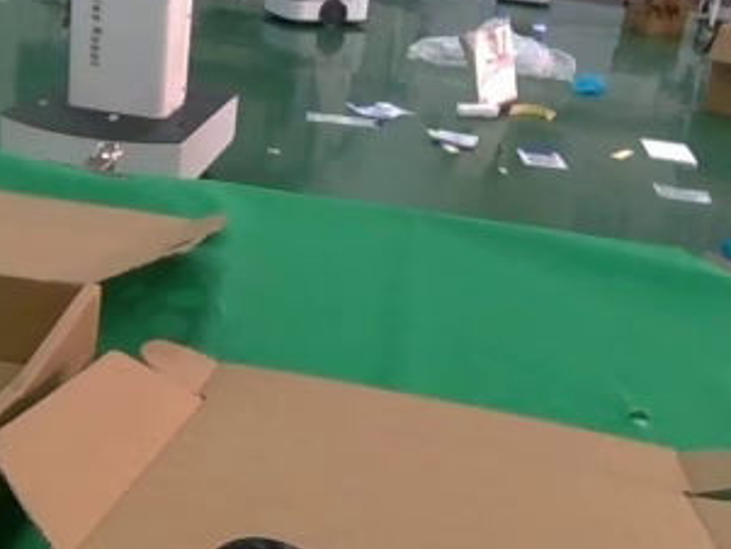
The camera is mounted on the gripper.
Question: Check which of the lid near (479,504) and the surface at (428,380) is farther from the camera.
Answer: The surface at (428,380).

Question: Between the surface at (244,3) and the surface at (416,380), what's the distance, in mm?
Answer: 5505mm.

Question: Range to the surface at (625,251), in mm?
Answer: 734mm.

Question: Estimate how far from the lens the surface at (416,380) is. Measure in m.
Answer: 0.534m.

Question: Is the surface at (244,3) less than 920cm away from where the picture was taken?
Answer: Yes.

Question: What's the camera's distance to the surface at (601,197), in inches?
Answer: 134.7in.

